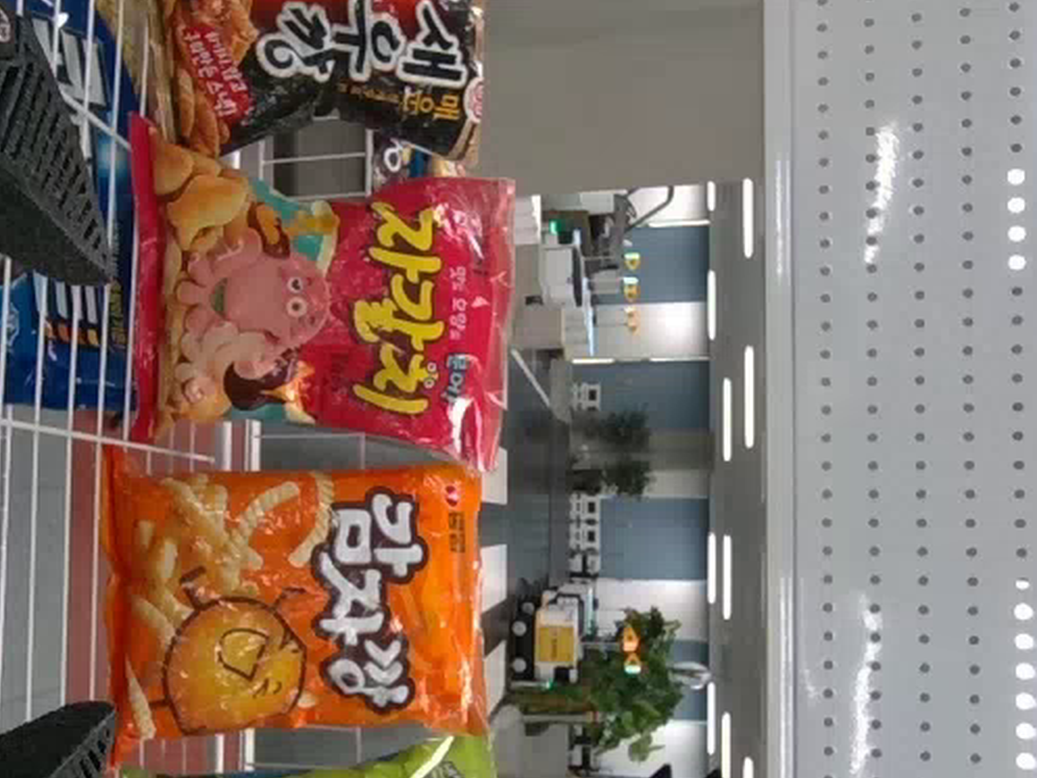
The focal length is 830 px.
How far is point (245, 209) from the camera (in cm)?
42.9
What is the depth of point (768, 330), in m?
0.465
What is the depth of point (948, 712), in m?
0.434
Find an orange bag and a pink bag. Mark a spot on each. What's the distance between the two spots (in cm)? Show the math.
Orange bag: at (297, 601), depth ≈ 43.8 cm
Pink bag: at (328, 318), depth ≈ 44.5 cm
Offset across the image ≈ 15.4 cm
Depth offset = 44.5 - 43.8 = 0.7 cm
Total distance = √(offset across the image² + depth offset²) = √(15.4² + 0.7²) = 15.4 cm
